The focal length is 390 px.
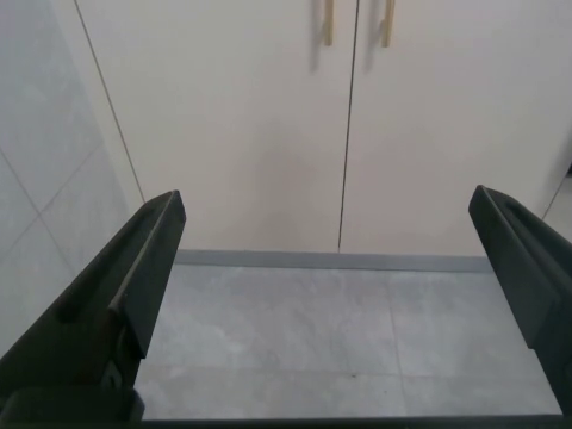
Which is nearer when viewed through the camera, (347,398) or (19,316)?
(19,316)

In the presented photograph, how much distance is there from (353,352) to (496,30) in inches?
25.43

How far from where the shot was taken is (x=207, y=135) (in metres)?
0.704

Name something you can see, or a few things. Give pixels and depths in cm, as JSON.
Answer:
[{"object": "floor", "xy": [324, 323], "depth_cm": 88.9}]

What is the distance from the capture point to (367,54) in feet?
1.926

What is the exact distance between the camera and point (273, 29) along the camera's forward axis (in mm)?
575

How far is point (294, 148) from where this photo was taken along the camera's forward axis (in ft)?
2.333

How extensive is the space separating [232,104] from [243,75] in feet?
0.180

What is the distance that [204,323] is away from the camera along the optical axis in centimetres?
90.7

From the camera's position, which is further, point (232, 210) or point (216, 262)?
point (216, 262)

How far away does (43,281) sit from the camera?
575mm

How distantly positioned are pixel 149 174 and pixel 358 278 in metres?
0.556

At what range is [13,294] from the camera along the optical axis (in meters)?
0.518

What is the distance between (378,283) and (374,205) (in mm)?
270

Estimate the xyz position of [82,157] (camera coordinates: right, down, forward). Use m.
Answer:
(-0.341, -0.095, 0.664)

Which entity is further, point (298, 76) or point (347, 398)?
point (347, 398)

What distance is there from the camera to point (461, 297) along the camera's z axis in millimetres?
923

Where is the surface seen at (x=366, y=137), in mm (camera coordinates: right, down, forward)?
(142, -135, 684)
